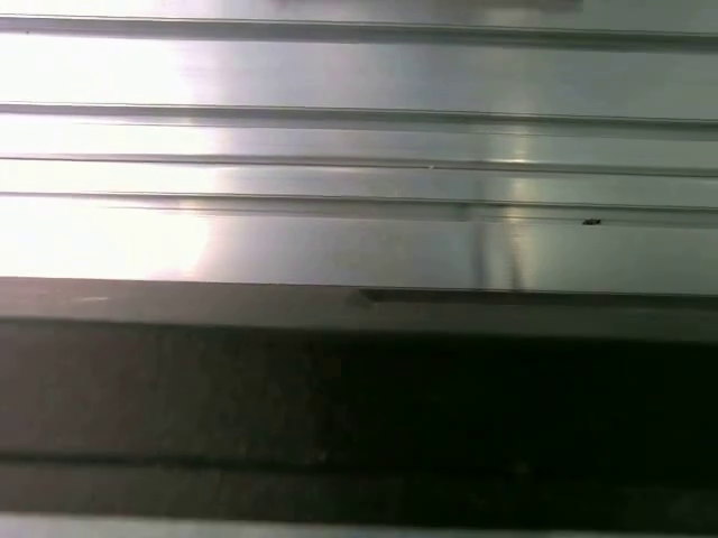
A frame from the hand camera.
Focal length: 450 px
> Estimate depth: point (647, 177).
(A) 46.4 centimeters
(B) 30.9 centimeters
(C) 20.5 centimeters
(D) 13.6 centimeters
(C) 20.5 centimeters
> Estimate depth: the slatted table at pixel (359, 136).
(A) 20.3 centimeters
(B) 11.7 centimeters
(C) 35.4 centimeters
(A) 20.3 centimeters
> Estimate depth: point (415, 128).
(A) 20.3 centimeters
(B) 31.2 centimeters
(A) 20.3 centimeters
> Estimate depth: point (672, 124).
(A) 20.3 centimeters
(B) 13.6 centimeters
(A) 20.3 centimeters
